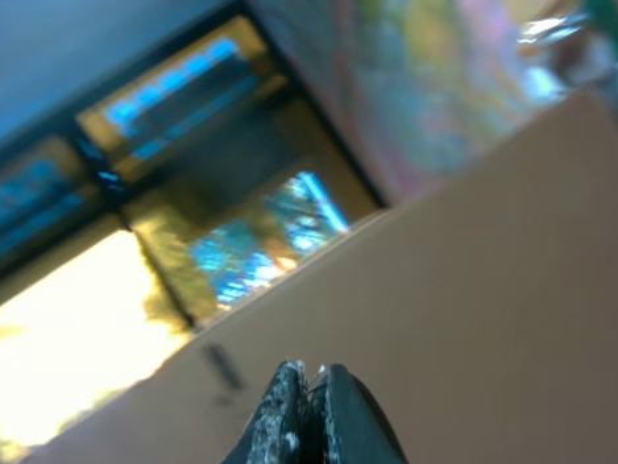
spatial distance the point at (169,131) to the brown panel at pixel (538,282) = 2.56 meters
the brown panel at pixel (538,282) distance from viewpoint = 0.52 meters
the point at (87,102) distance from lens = 2.71 meters
